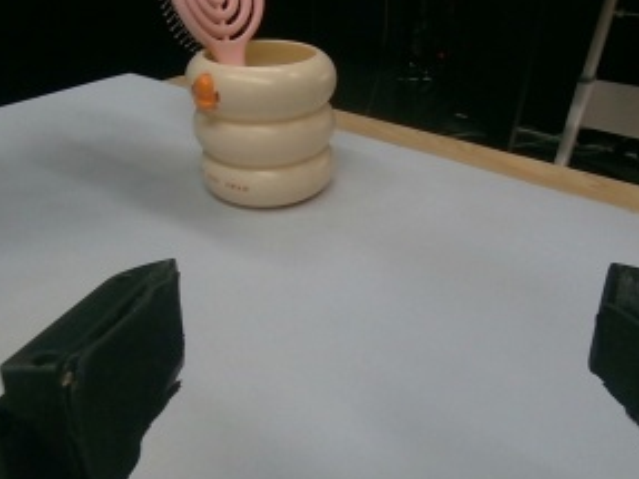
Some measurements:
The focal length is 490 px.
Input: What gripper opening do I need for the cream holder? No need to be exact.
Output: The cream holder measures 4 inches across.
